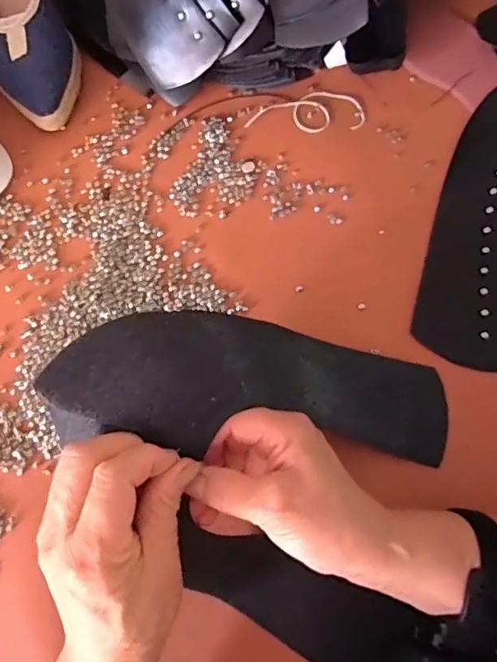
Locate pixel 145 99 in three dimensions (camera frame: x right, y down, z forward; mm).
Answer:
(-92, -209, 446)

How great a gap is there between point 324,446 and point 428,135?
29.0cm

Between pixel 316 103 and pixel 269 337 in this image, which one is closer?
pixel 269 337

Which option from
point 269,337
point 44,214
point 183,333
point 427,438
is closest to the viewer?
point 183,333

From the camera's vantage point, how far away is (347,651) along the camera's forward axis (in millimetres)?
341

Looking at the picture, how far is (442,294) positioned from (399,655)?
235mm

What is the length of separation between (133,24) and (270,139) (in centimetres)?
14.1

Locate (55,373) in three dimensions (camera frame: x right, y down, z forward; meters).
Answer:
(-0.096, 0.020, 0.262)

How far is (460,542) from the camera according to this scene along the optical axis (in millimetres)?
300

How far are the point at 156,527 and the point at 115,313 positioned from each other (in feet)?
0.581

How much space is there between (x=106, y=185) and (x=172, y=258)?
3.50 inches

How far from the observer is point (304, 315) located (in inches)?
15.80

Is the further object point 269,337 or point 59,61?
point 59,61

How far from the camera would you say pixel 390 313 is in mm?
399

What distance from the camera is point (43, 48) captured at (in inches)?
15.65

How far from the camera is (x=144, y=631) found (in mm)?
255

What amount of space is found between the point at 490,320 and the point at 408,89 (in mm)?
222

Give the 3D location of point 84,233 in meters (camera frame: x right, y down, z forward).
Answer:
(-0.134, -0.081, 0.417)

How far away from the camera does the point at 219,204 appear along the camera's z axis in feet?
1.387

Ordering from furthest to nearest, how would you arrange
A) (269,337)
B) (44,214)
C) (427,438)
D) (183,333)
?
(44,214) > (427,438) > (269,337) > (183,333)

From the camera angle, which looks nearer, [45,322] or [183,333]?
[183,333]

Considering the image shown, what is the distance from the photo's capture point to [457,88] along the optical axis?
0.447m

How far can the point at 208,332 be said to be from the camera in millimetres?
301
